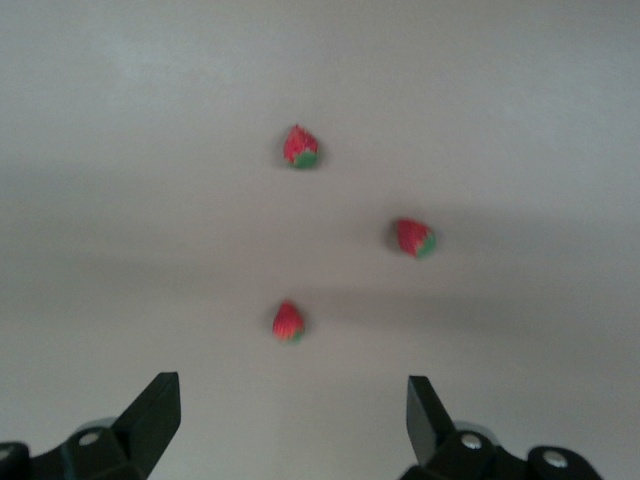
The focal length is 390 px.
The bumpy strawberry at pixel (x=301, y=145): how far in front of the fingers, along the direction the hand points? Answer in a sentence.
It's 16.9 centimeters.
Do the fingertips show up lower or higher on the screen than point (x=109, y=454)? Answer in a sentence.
In the image, the fingertips appear higher than point (x=109, y=454).
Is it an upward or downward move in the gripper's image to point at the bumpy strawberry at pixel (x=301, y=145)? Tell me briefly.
Up, in its own frame.
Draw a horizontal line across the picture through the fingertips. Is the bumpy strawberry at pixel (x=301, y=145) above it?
Yes.
